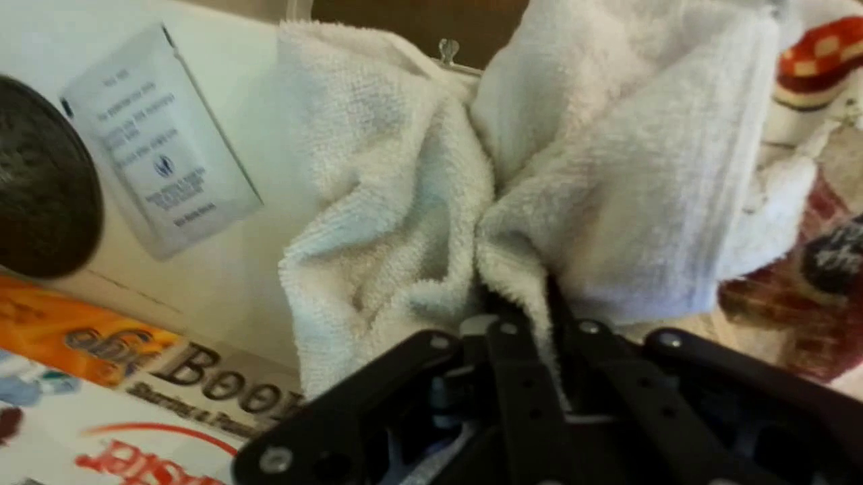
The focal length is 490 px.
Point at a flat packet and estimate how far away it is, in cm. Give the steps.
Position in the image: (165, 148)
Edges: (108, 55), (207, 236)
Apparent size = √((207 − 108)² + (236 − 55)²) = 206 px
Actual size ≈ 8.0 cm
Distance from the camera = focal length × actual size ÷ apparent size = 490 × 8.0 ÷ 206 = 19.0 cm
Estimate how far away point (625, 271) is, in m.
0.134
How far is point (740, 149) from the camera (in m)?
0.120
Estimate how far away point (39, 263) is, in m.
0.236
